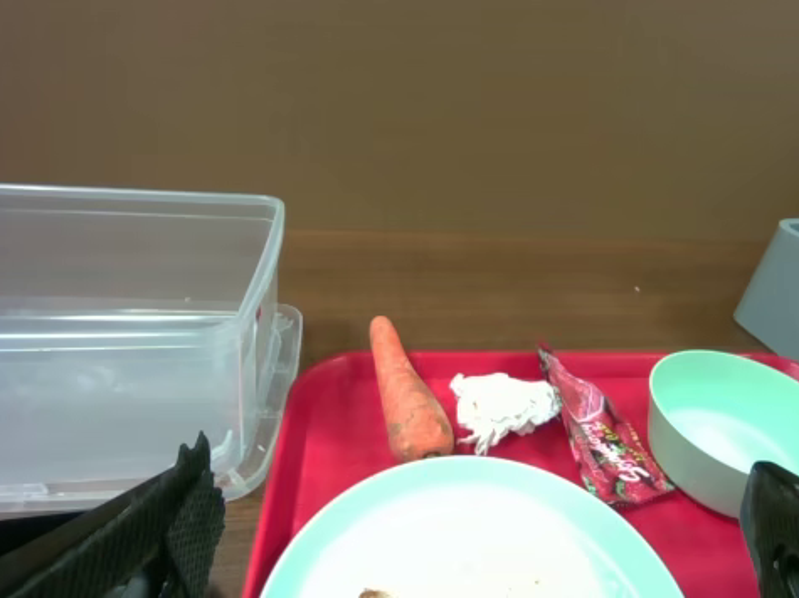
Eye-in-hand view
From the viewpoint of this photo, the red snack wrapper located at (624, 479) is 0.32 m away.
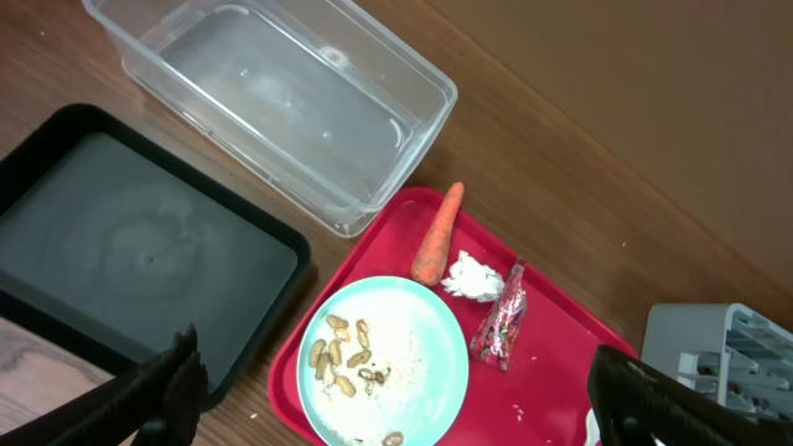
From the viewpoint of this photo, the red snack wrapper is 0.48 m away.
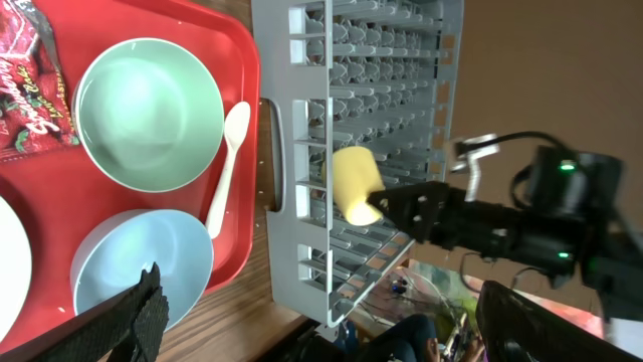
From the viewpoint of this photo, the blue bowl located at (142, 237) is 0.31 m away.
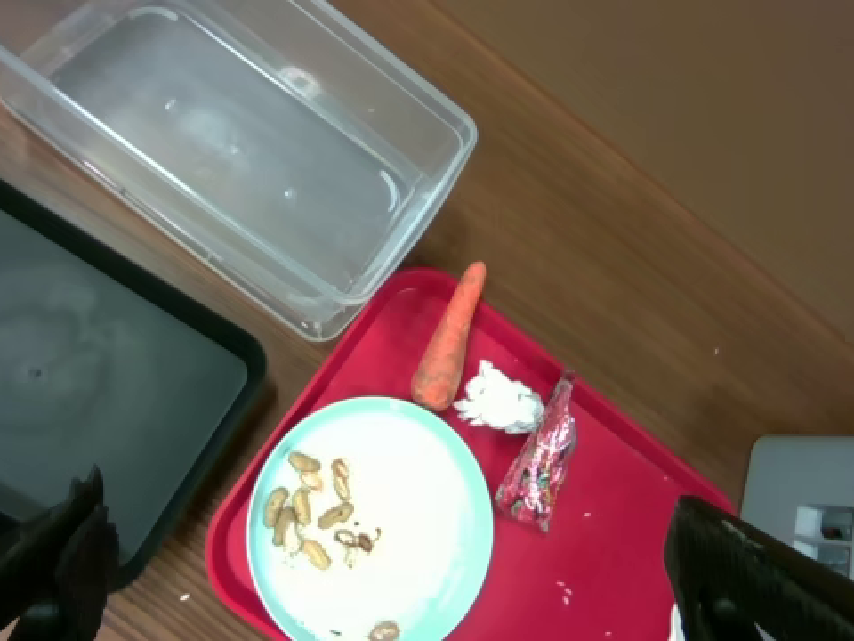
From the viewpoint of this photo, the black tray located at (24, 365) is 0.39 m away.
